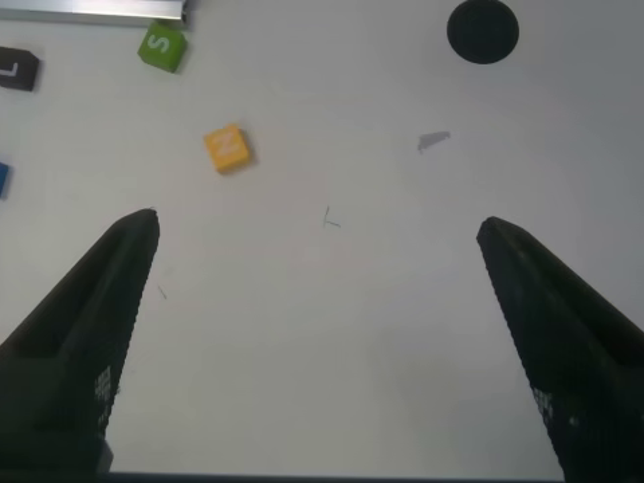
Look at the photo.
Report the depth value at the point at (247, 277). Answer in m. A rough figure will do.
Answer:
0.34
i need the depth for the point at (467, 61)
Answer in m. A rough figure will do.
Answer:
0.37
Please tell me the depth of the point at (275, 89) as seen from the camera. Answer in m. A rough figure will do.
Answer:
0.36
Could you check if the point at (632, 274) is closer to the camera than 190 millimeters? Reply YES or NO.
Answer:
NO
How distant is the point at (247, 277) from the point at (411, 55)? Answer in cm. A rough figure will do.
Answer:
23
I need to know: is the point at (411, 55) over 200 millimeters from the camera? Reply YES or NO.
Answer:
YES
